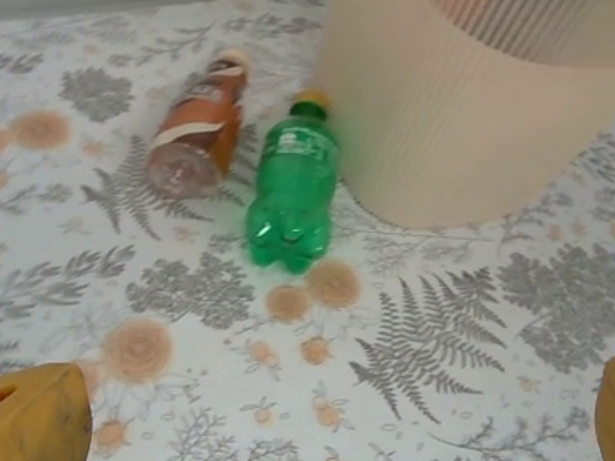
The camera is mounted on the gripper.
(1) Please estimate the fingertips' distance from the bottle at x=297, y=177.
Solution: Roughly 38.0 cm
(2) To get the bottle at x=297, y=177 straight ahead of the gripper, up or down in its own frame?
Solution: Down
